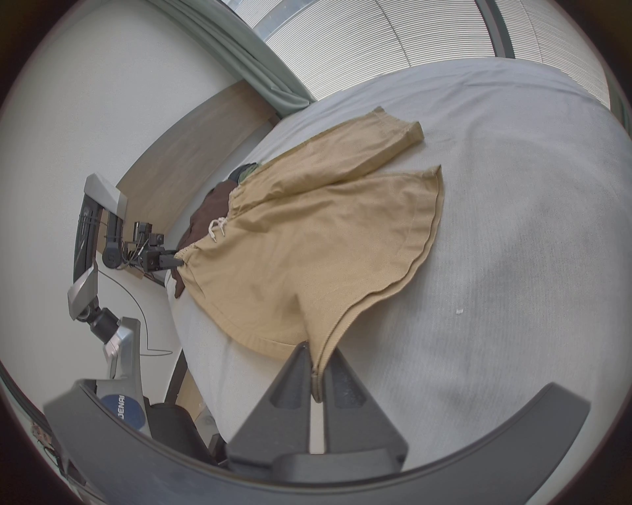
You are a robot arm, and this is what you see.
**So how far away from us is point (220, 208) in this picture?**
48.1 centimetres.

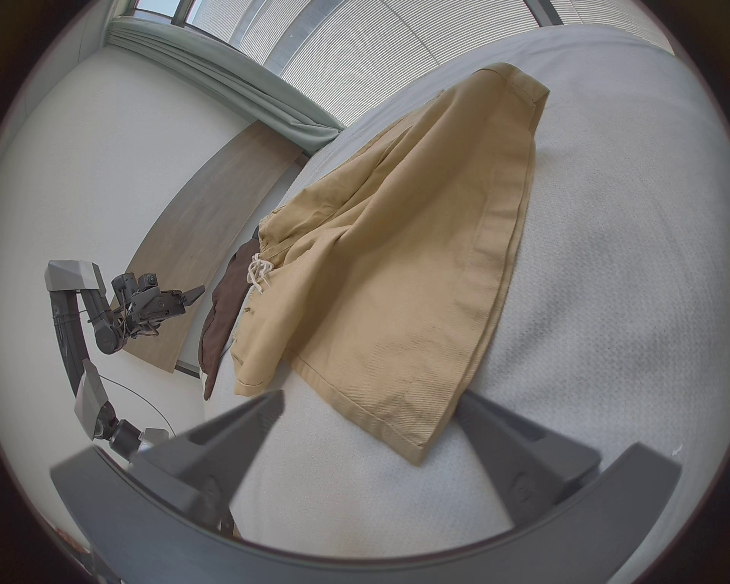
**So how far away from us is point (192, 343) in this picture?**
69.9 centimetres.

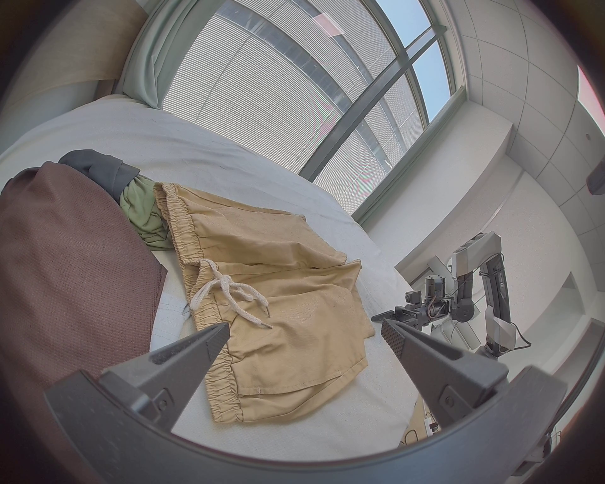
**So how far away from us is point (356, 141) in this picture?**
139.3 centimetres.

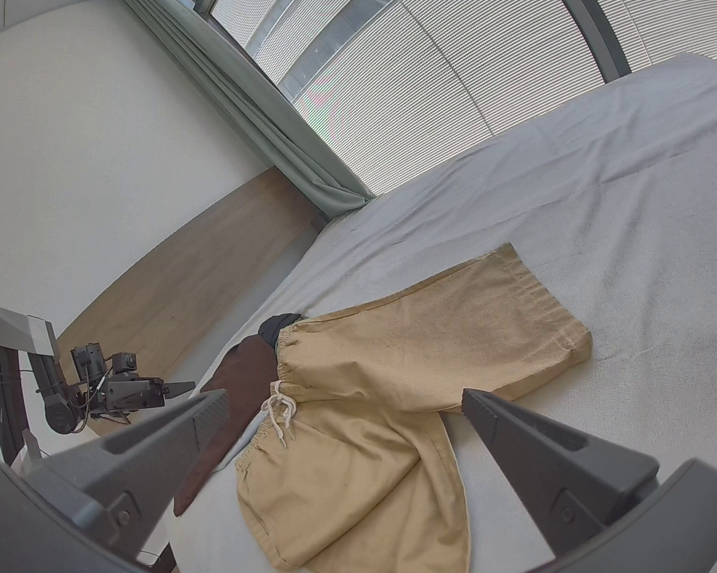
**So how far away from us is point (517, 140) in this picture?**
65.3 centimetres.

